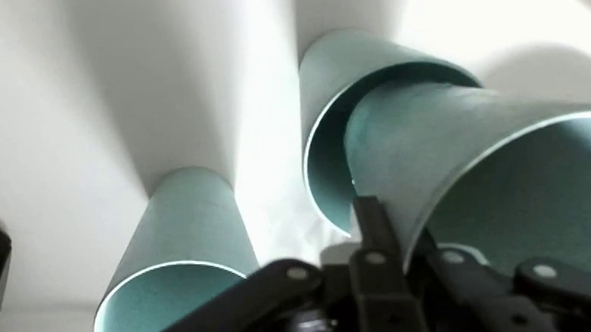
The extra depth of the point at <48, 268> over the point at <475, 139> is 24.7 cm.
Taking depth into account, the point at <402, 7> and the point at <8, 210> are 28.8 cm apart.
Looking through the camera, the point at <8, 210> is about 36.7 cm away.
